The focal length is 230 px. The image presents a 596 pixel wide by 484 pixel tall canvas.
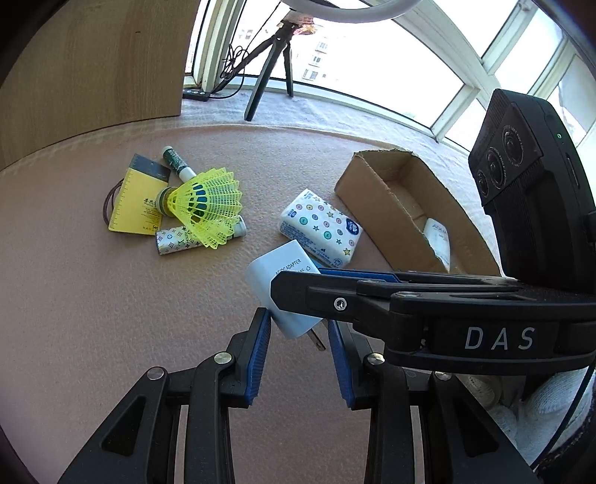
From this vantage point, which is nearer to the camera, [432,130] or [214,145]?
[214,145]

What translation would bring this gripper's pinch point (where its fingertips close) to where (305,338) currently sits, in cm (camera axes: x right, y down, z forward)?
(0.5, 3.5, 5.0)

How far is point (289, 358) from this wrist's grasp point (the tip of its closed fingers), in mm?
60

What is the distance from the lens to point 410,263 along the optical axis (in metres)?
0.229

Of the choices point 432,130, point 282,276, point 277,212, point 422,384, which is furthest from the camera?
point 432,130

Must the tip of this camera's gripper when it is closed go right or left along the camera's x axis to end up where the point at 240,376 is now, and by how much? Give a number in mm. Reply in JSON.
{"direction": "left", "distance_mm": 20}

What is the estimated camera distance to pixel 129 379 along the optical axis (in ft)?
0.372

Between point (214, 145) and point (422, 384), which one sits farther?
point (214, 145)

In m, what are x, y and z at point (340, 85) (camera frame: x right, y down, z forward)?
(0.114, -0.468, 0.505)

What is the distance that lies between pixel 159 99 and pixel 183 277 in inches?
11.41

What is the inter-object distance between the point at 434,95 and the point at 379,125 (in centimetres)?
37.8

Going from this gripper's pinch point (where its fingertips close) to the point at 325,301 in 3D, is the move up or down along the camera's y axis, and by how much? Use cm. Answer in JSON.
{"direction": "up", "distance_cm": 1.7}

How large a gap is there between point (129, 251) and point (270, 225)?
0.460 feet

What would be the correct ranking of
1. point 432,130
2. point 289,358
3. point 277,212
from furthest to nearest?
point 432,130 > point 277,212 > point 289,358

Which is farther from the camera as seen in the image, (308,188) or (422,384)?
(308,188)

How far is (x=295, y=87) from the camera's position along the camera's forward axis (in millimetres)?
449

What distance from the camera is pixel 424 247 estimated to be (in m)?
0.207

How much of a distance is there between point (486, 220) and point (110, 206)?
2.821 ft

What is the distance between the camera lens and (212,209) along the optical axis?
0.637 ft

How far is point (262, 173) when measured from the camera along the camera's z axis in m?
0.263

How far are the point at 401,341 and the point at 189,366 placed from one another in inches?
5.87

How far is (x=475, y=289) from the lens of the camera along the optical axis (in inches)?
2.24

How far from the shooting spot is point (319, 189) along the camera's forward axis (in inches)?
11.13

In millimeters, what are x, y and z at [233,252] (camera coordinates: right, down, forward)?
(-58, -1, 198)

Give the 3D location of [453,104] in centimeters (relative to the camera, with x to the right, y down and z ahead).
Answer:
(63.3, -61.7, 62.9)

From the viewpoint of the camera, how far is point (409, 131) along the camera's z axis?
2.145ft

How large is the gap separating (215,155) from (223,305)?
0.617ft
